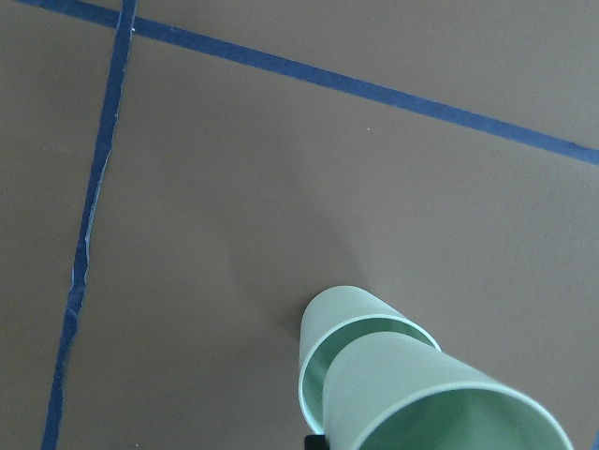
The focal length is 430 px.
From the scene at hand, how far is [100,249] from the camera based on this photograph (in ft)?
0.89

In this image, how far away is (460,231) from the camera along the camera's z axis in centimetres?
29.5

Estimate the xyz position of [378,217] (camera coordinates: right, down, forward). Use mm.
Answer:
(52, -7, 287)

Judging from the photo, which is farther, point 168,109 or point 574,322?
point 574,322

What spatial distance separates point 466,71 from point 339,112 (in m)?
0.09

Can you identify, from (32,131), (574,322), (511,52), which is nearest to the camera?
(32,131)

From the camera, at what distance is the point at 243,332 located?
0.952 feet

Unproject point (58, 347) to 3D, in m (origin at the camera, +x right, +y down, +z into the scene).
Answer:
(-0.155, 0.077, 0.279)

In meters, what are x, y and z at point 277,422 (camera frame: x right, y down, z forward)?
(-0.015, 0.136, 0.302)

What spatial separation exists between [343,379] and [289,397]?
140mm

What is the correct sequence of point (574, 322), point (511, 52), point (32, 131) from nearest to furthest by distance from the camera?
point (32, 131) < point (511, 52) < point (574, 322)

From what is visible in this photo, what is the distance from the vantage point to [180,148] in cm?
26.7

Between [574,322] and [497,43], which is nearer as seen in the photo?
[497,43]

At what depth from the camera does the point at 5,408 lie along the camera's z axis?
0.28 m

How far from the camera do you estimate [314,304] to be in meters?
0.28

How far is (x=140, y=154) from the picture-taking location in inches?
10.46

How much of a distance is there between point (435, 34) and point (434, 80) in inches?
1.09

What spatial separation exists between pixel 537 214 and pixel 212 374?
0.25 meters

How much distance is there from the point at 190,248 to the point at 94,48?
13.1 centimetres

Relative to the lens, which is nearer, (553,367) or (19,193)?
(19,193)

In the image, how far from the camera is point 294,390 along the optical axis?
0.986ft

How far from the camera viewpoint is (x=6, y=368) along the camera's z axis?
0.911ft

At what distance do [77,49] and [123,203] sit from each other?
93 millimetres
